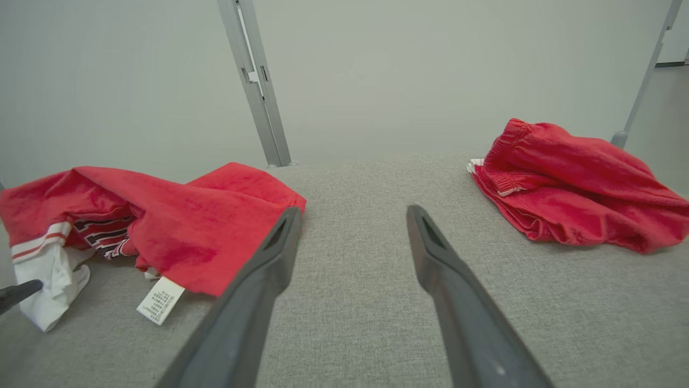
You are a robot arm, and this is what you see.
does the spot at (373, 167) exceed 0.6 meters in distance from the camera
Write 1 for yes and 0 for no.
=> 0
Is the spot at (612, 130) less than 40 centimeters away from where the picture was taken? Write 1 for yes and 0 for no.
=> 0
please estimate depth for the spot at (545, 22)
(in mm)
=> About 592 millimeters.
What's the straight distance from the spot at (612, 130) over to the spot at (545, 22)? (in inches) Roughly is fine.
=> Around 15 inches.
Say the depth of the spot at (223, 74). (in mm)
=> The spot at (223, 74) sits about 663 millimeters away.
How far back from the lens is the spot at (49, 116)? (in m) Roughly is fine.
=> Maybe 0.72 meters.
